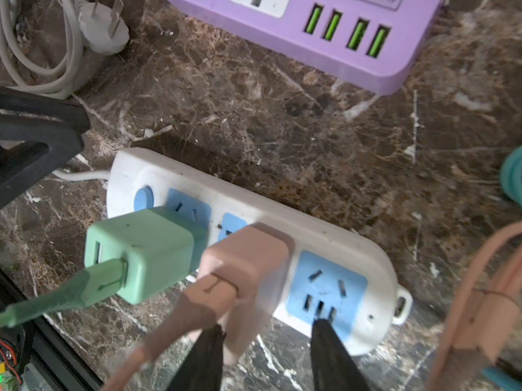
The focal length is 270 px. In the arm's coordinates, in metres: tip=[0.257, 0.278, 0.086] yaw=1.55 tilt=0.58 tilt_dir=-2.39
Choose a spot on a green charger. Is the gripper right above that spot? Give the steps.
Green charger: pixel (158, 242)
Going straight down, the gripper lands at: (300, 285)
Offset right in the picture: about -0.059 m
Offset up in the picture: about 0.023 m
Picture right, in the arm's axes = (cos(yaw), sin(yaw)) = (cos(1.55), sin(1.55)) = (0.021, 1.000)
Picture up, in the arm's axes = (-sin(yaw), cos(yaw)) = (-1.000, 0.021)
Move = offset right * picture right + offset up * picture up = -0.059 * (0.021, 1.000) + 0.023 * (-1.000, 0.021) = (-0.024, -0.059) m
New position = tip + move = (0.257, 0.278) + (-0.024, -0.059) = (0.233, 0.219) m
Length of the move = sqrt((-0.024)^2 + (-0.059)^2) = 0.064 m
Lined up (within 0.02 m)? 0.064 >= 0.02, so no
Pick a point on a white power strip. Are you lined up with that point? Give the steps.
White power strip: pixel (145, 172)
Going straight down, the gripper lands at: (300, 285)
Offset right in the picture: about -0.104 m
Offset up in the picture: about 0.053 m
Picture right, in the arm's axes = (cos(yaw), sin(yaw)) = (cos(1.55), sin(1.55)) = (0.021, 1.000)
Picture up, in the arm's axes = (-sin(yaw), cos(yaw)) = (-1.000, 0.021)
Move = offset right * picture right + offset up * picture up = -0.104 * (0.021, 1.000) + 0.053 * (-1.000, 0.021) = (-0.055, -0.103) m
New position = tip + move = (0.257, 0.278) + (-0.055, -0.103) = (0.202, 0.175) m
Length of the move = sqrt((-0.055)^2 + (-0.103)^2) = 0.117 m
Lined up (within 0.02 m)? 0.117 >= 0.02, so no
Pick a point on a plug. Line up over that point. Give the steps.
Plug: pixel (100, 21)
Going straight down, the gripper lands at: (300, 285)
Offset right in the picture: about -0.149 m
Offset up in the picture: about 0.153 m
Picture right, in the arm's axes = (cos(yaw), sin(yaw)) = (cos(1.55), sin(1.55)) = (0.021, 1.000)
Picture up, in the arm's axes = (-sin(yaw), cos(yaw)) = (-1.000, 0.021)
Move = offset right * picture right + offset up * picture up = -0.149 * (0.021, 1.000) + 0.153 * (-1.000, 0.021) = (-0.156, -0.146) m
New position = tip + move = (0.257, 0.278) + (-0.156, -0.146) = (0.101, 0.132) m
Length of the move = sqrt((-0.156)^2 + (-0.146)^2) = 0.214 m
Lined up before moving (within 0.02 m)? 0.214 >= 0.02, so no
